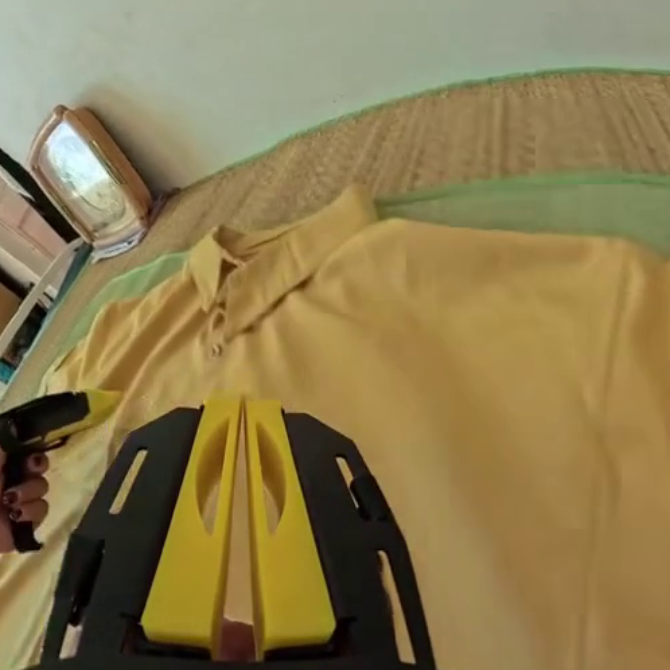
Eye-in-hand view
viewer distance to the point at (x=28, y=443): 19.1 centimeters
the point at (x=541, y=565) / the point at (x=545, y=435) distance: 6.8 centimeters
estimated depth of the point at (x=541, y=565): 14.7 centimeters
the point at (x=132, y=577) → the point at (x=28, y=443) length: 22.3 centimeters
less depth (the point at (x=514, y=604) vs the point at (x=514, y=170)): the point at (x=514, y=604)
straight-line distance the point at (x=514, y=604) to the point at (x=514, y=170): 36.2 centimeters
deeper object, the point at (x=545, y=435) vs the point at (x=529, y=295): the point at (x=529, y=295)
